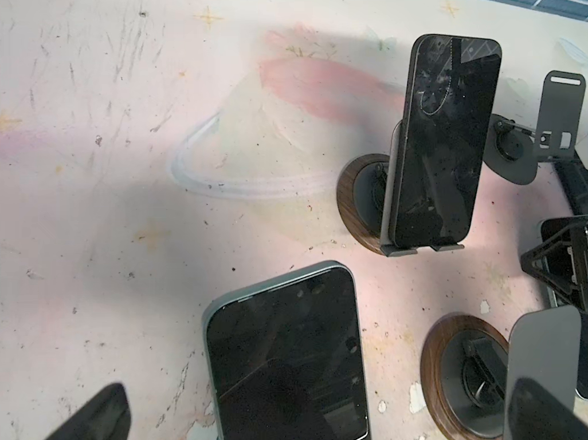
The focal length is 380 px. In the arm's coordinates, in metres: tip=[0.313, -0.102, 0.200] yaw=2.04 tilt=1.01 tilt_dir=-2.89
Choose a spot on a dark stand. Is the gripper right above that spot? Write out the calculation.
Dark stand: pixel (558, 109)
Where the gripper would land: (250, 403)
Gap right in the image ≈ 0.296 m
Gap up in the image ≈ 0.236 m
Image right, in the arm's axes = (cos(yaw), sin(yaw)) = (cos(2.04), sin(2.04)) = (-0.452, 0.892)
Image up, in the arm's axes = (-sin(yaw), cos(yaw)) = (-0.892, -0.452)
Move = gap right · image right + gap up · image up = 0.296 · (-0.452, 0.892) + 0.236 · (-0.892, -0.452) = (-0.344, 0.157) m
Target = tip + move = (0.313, -0.102) + (-0.344, 0.157) = (-0.031, 0.055) m
Distance to move = √((-0.344)² + 0.157²) = 0.378 m
Lined up (within 0.02 m)? 0.378 ≥ 0.02, so no
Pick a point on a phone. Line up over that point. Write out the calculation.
Phone: pixel (287, 382)
Where the gripper would land: (250, 403)
Gap right in the image ≈ 0.016 m
Gap up in the image ≈ 0.008 m
Image right, in the arm's axes = (cos(yaw), sin(yaw)) = (cos(2.04), sin(2.04)) = (-0.452, 0.892)
Image up, in the arm's axes = (-sin(yaw), cos(yaw)) = (-0.892, -0.452)
Move = gap right · image right + gap up · image up = 0.016 · (-0.452, 0.892) + 0.008 · (-0.892, -0.452) = (-0.014, 0.011) m
Target = tip + move = (0.313, -0.102) + (-0.014, 0.011) = (0.299, -0.091) m
Distance to move = √((-0.014)² + 0.011²) = 0.018 m
Already lined up (within 0.02 m)? 0.018 < 0.02, so yes
